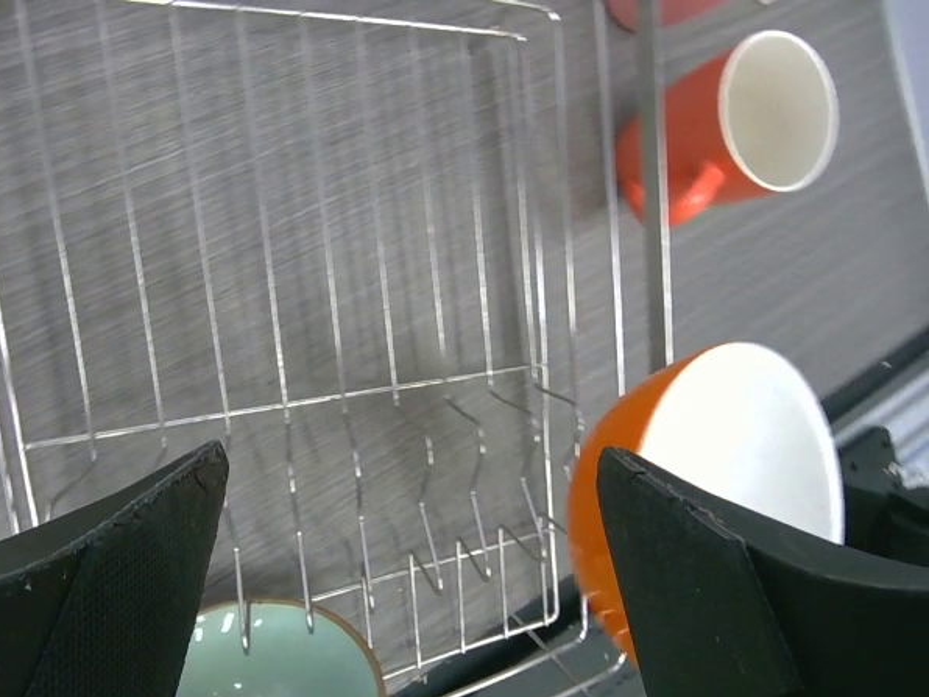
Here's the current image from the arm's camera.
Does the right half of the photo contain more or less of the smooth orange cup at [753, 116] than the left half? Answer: More.
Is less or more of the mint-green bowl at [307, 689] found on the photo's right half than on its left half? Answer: Less.
